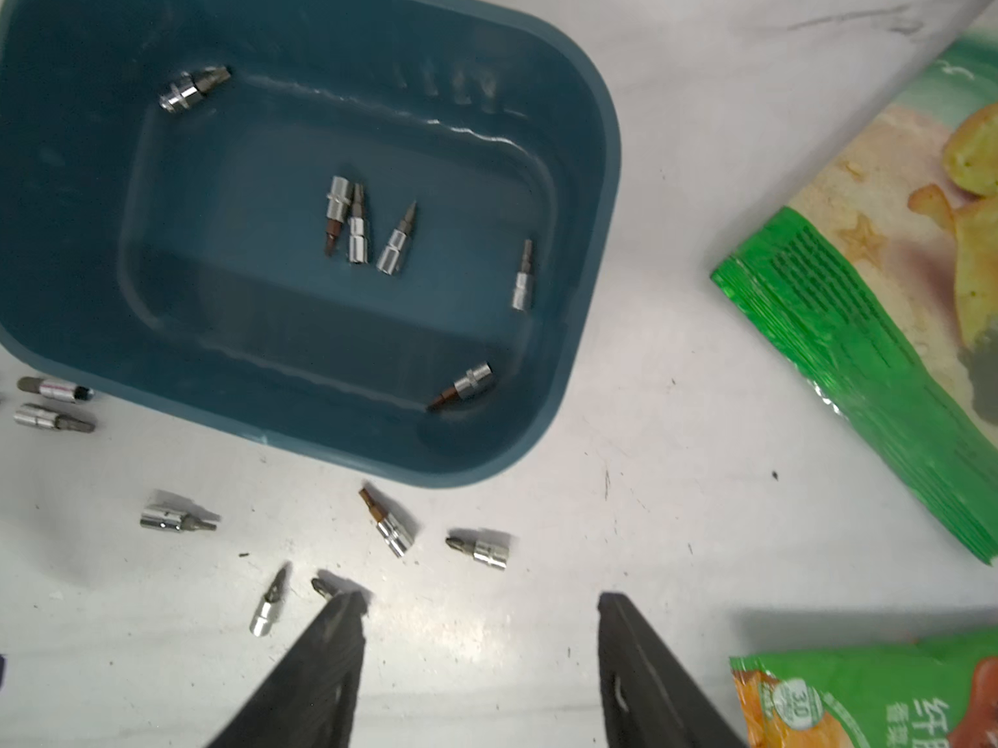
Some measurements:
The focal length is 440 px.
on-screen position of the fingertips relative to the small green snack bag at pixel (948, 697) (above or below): above
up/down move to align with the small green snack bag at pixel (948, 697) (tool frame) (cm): down by 13
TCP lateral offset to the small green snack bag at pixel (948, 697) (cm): right by 21
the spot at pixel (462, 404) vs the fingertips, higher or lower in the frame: higher
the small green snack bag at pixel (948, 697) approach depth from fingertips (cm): 5
